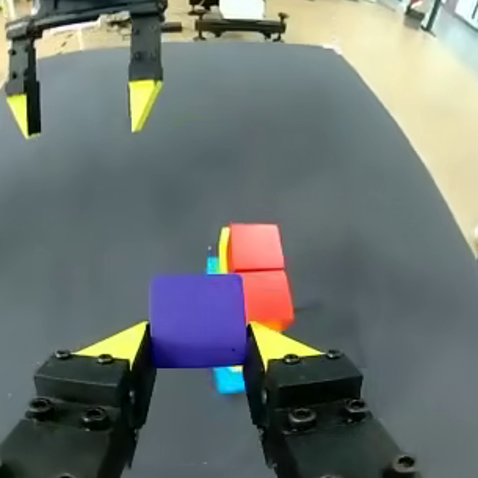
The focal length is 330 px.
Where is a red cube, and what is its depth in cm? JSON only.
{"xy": [254, 242], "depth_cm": 19.3}
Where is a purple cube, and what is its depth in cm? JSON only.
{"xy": [195, 311], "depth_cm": 9.8}
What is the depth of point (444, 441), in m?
0.195
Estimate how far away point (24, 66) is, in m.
0.217
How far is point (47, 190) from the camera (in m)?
0.360
